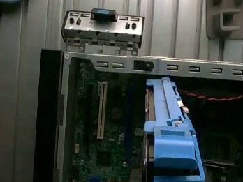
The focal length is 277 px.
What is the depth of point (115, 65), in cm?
26.9
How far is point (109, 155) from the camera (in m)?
0.424
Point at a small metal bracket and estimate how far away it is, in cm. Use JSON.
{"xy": [103, 26], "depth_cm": 31.0}
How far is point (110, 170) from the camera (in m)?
0.427
